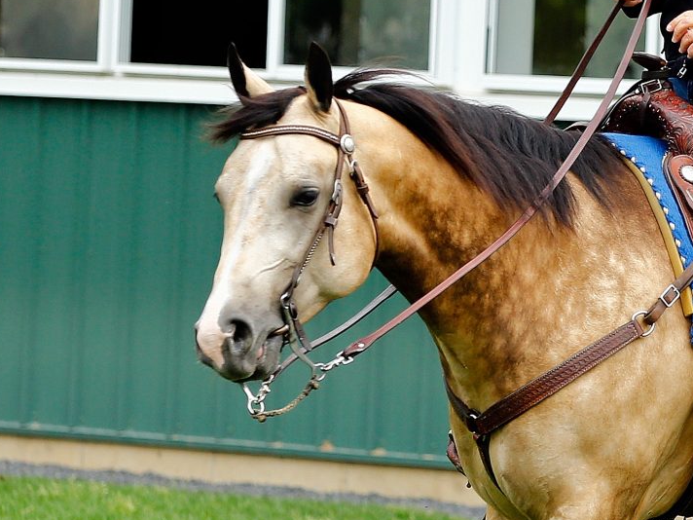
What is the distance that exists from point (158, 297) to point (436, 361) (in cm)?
170

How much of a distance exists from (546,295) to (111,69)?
43.3 feet

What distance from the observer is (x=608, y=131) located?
455 inches

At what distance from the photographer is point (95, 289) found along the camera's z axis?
23.6 meters

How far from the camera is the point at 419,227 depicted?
33.2 feet

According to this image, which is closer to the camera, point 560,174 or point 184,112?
point 560,174

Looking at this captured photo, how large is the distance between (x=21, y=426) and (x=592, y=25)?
12.7 ft

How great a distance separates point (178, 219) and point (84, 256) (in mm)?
653

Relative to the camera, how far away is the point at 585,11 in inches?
892

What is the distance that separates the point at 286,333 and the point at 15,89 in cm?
1431

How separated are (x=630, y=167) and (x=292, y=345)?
1.94 metres

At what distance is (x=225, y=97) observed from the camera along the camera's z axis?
22846 millimetres

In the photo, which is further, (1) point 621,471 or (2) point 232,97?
(2) point 232,97

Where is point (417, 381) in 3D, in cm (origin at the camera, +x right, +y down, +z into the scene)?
(37, 63, 2262)

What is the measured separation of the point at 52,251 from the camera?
77.6ft

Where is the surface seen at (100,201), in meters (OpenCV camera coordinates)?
(-1.32, -0.32, 23.49)

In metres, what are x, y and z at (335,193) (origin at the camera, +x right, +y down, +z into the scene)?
(-0.02, -0.15, 9.55)

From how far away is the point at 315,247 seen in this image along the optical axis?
9539 mm

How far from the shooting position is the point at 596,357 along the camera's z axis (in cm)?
1036

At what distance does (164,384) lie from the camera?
2328 cm
